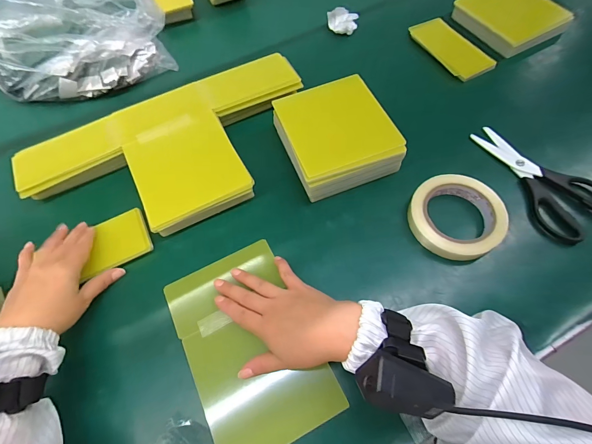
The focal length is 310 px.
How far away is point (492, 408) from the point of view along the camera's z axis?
0.807ft

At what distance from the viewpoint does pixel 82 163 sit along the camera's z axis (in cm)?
43.4

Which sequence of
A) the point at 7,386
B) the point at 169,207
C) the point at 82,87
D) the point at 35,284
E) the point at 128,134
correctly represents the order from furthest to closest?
the point at 82,87 > the point at 128,134 > the point at 169,207 > the point at 35,284 > the point at 7,386

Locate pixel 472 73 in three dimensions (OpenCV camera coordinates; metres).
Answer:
(0.276, -0.233, 0.485)

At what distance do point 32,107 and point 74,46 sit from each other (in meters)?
0.144

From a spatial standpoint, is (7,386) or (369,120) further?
(369,120)

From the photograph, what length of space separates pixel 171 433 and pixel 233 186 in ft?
0.909

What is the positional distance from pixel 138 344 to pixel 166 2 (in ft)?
2.038

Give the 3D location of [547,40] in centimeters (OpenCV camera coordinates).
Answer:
(40.9, -29.6, 50.5)

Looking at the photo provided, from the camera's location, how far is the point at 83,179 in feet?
1.461

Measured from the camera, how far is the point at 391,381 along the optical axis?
0.222m

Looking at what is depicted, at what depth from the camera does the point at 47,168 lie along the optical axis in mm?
430

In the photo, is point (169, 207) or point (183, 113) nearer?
point (169, 207)

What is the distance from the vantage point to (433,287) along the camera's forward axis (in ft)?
1.177

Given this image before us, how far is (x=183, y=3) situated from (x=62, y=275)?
550 millimetres

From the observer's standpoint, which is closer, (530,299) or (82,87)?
(530,299)

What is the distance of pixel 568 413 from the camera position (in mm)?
245

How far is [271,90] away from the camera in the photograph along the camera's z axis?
463 mm

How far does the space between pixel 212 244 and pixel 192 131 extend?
0.536ft

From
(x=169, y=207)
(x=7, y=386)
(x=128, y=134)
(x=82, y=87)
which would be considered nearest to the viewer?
(x=7, y=386)

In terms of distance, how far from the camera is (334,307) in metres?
0.294

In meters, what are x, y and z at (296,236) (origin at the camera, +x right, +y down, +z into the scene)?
(0.000, 0.018, 0.403)

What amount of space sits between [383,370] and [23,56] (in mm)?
744
